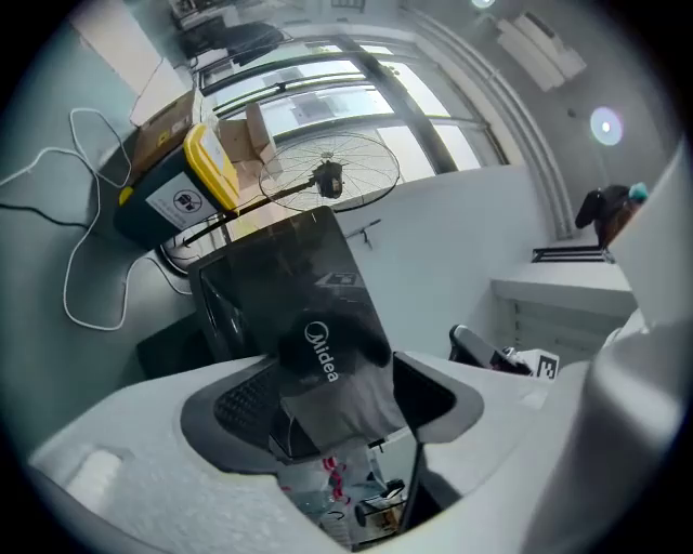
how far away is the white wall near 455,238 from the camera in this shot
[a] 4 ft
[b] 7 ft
a
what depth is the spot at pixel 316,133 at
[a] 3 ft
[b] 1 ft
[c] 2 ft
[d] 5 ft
d
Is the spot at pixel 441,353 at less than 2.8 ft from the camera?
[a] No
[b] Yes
a
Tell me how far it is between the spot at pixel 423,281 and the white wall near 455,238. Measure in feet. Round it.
2 ft
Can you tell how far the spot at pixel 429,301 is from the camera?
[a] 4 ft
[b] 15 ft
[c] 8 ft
a
